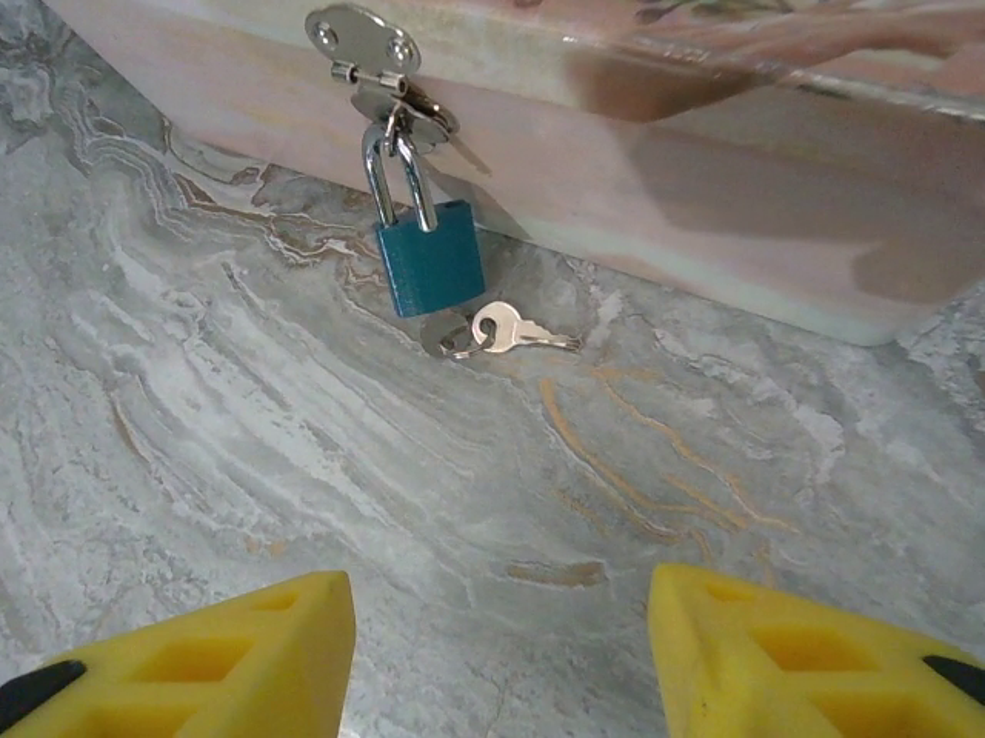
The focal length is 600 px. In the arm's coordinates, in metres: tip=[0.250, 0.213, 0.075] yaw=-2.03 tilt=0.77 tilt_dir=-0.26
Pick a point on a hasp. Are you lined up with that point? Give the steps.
Hasp: at (357, 37)
Where the gripper would land if lowered vertically: (548, 583)
Error right in the picture ≈ -0.019 m
Error up in the picture ≈ 0.092 m
Picture right, in the arm's axes = (cos(yaw), sin(yaw)) = (cos(-2.03), sin(-2.03)) = (-0.443, -0.896)
Picture up, in the arm's axes = (-sin(yaw), cos(yaw)) = (0.896, -0.443)
Move = error right × picture right + error up × picture up = -0.019 × (-0.443, -0.896) + 0.092 × (0.896, -0.443) = (0.091, -0.024) m
Goal = tip + move = (0.250, 0.213) + (0.091, -0.024) = (0.341, 0.189) m
Length of the move = √(0.091² + (-0.024)²) = 0.094 m
Lined up (within 0.02 m)? 0.094 ≥ 0.02, so no
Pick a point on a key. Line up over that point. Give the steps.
Key: at (508, 329)
Where the gripper would land if lowered vertically: (548, 583)
Error right in the picture ≈ -0.008 m
Error up in the picture ≈ 0.068 m
Picture right, in the arm's axes = (cos(yaw), sin(yaw)) = (cos(-2.03), sin(-2.03)) = (-0.443, -0.896)
Picture up, in the arm's axes = (-sin(yaw), cos(yaw)) = (0.896, -0.443)
Move = error right × picture right + error up × picture up = -0.008 × (-0.443, -0.896) + 0.068 × (0.896, -0.443) = (0.064, -0.023) m
Goal = tip + move = (0.250, 0.213) + (0.064, -0.023) = (0.314, 0.190) m
Length of the move = √(0.064² + (-0.023)²) = 0.068 m
Lined up before the move (within 0.02 m)? 0.068 ≥ 0.02, so no
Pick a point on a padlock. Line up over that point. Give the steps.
Padlock: at (430, 259)
Where the gripper would land if lowered vertically: (548, 583)
Error right in the picture ≈ -0.022 m
Error up in the picture ≈ 0.077 m
Picture right, in the arm's axes = (cos(yaw), sin(yaw)) = (cos(-2.03), sin(-2.03)) = (-0.443, -0.896)
Picture up, in the arm's axes = (-sin(yaw), cos(yaw)) = (0.896, -0.443)
Move = error right × picture right + error up × picture up = -0.022 × (-0.443, -0.896) + 0.077 × (0.896, -0.443) = (0.079, -0.014) m
Goal = tip + move = (0.250, 0.213) + (0.079, -0.014) = (0.329, 0.199) m
Length of the move = √(0.079² + (-0.014)²) = 0.080 m
Lined up before the move (within 0.02 m)? 0.080 ≥ 0.02, so no
